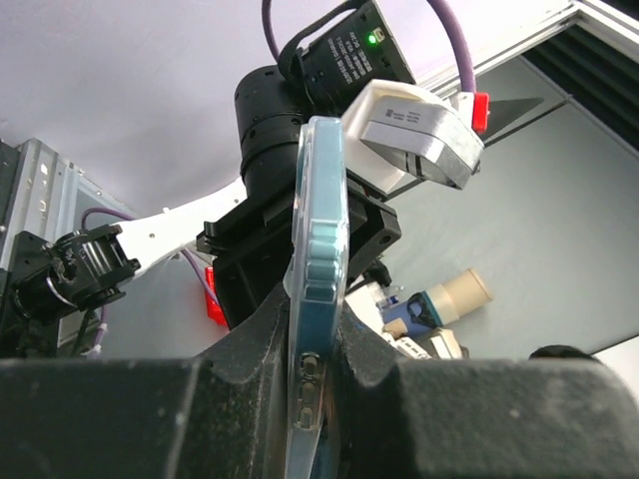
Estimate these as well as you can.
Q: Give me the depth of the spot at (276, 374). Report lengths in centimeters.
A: 7.9 cm
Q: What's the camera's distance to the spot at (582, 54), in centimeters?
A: 252.7 cm
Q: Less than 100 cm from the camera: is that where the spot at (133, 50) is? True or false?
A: true
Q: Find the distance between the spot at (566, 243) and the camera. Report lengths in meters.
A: 2.388 m
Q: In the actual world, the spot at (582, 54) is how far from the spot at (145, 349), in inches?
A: 122.9 in
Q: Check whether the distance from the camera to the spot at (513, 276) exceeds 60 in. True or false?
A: true
